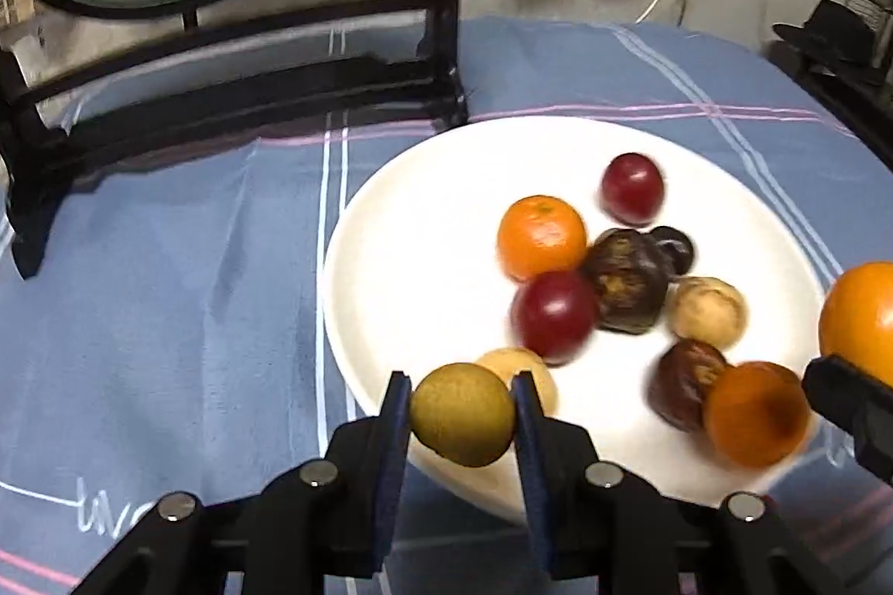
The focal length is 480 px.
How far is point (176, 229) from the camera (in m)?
0.262
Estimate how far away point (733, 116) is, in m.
0.350
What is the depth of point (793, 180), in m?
0.300
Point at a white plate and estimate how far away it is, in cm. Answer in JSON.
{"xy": [418, 293], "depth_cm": 23.0}
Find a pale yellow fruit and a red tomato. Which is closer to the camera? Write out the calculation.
Pale yellow fruit: pixel (460, 405), depth: about 10.5 cm
Red tomato: pixel (633, 185), depth: about 25.0 cm
Depths: 10.5 < 25.0
Closer: pale yellow fruit
